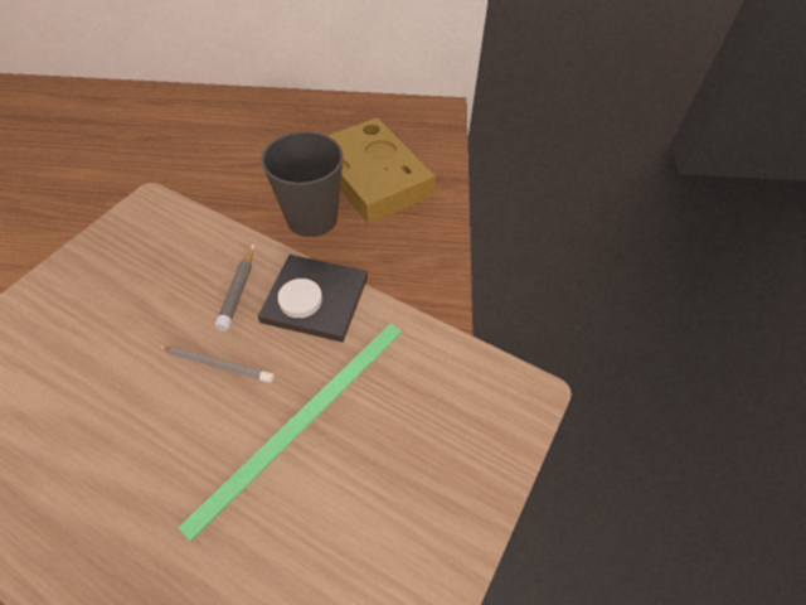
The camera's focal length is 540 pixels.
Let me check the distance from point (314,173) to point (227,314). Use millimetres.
202mm.
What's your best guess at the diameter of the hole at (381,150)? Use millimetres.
40mm.
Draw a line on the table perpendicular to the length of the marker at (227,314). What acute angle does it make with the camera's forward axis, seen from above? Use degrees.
83°.
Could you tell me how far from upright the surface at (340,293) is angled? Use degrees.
90°.
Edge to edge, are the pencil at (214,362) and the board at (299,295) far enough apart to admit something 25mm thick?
Yes.
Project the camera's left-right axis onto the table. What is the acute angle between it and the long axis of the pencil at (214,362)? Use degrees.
16°.
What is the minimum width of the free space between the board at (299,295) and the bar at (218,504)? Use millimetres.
23mm.
